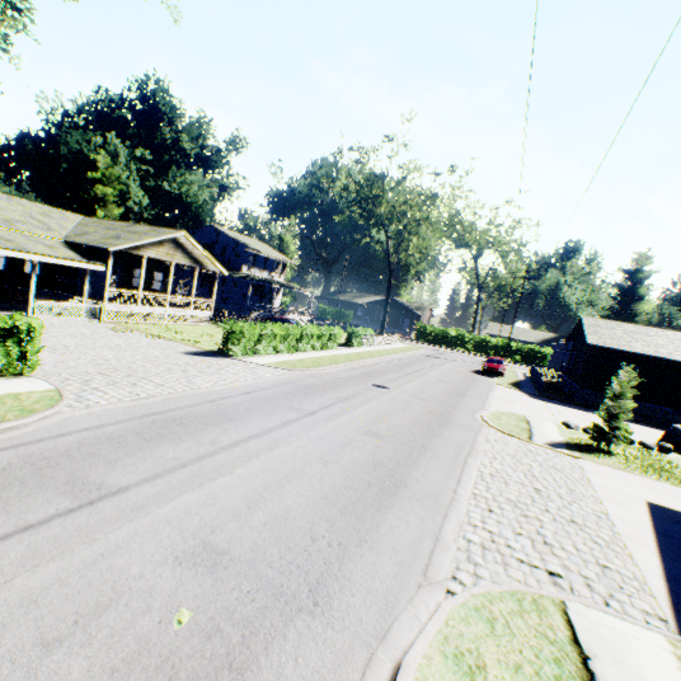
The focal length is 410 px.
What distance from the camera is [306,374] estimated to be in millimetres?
20964

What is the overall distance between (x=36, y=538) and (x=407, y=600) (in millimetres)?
5287

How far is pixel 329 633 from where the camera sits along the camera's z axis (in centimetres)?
490

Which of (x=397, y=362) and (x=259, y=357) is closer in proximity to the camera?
(x=259, y=357)

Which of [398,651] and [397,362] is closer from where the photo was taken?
[398,651]

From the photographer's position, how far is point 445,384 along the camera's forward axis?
27.1 metres

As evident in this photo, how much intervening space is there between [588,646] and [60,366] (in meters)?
15.6

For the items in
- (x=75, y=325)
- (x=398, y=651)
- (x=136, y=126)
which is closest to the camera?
(x=398, y=651)

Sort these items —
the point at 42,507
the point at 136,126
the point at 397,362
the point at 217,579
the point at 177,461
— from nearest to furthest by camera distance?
the point at 217,579, the point at 42,507, the point at 177,461, the point at 397,362, the point at 136,126

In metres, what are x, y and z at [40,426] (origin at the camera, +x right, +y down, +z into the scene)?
(-6.74, 1.94, 8.72)

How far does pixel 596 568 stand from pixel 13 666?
354 inches

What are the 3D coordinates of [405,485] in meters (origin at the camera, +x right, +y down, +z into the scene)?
(1.54, 3.48, 9.64)

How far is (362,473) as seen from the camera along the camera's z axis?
32.4ft

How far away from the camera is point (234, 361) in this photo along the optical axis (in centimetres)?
2042

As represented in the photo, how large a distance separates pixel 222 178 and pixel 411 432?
60566mm

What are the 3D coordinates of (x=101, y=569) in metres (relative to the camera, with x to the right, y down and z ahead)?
(-3.13, 3.00, 5.05)

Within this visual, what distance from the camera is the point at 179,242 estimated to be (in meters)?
29.1

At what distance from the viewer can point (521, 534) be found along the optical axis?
8.42 m

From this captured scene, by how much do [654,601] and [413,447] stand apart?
6.47 meters

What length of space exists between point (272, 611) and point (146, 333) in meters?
21.7

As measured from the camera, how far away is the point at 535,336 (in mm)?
77628

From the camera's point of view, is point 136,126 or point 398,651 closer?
point 398,651

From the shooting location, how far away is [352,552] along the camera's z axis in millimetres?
6603
